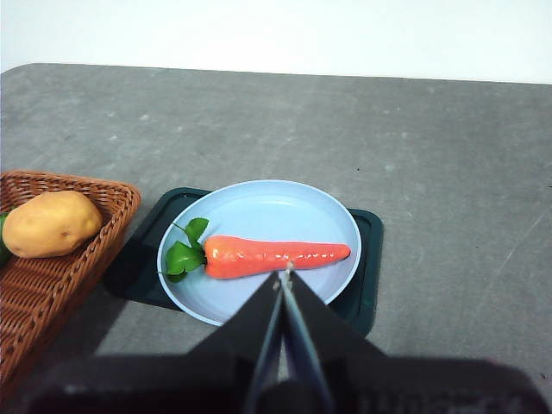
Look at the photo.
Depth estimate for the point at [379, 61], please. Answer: About 705 mm.
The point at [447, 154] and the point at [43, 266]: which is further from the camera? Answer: The point at [447, 154] is further.
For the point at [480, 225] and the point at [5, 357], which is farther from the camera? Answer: Looks like the point at [480, 225].
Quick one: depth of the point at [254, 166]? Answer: It's roughly 533 mm from the lens.
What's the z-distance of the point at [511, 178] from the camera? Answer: 479 mm from the camera.
